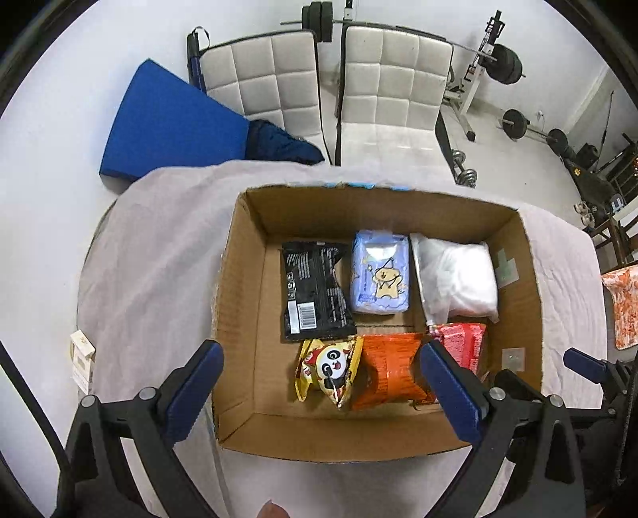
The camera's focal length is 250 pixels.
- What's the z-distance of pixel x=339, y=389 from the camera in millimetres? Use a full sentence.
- The distance from the camera to pixel x=339, y=389 is 217 millimeters.
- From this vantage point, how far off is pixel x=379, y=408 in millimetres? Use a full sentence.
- Measured from the camera, pixel x=379, y=408 is 260 millimeters away.
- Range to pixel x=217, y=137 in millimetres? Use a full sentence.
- The scene depth at pixel x=217, y=137 is 569 millimeters.
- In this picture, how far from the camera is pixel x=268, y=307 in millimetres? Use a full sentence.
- From the lens, pixel x=268, y=307 is about 304 millimeters away.
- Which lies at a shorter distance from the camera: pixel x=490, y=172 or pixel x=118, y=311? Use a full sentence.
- Of pixel x=490, y=172 and pixel x=118, y=311, nearest the camera position is pixel x=118, y=311.
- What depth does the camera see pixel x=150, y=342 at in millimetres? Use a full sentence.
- Pixel x=150, y=342 lies at roughly 276 millimeters from the camera.
